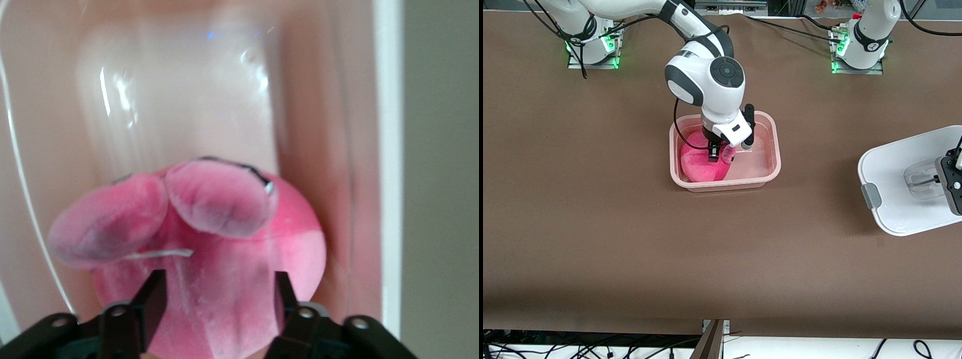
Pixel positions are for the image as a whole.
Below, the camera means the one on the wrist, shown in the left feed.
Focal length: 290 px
Q1. Does the extended centerline of the gripper come within 0.009 m of the toy @ (225, 247)?
A1. Nope

Q2. Camera-to-toy @ (225, 247) range? Use m.
A2. About 0.171 m

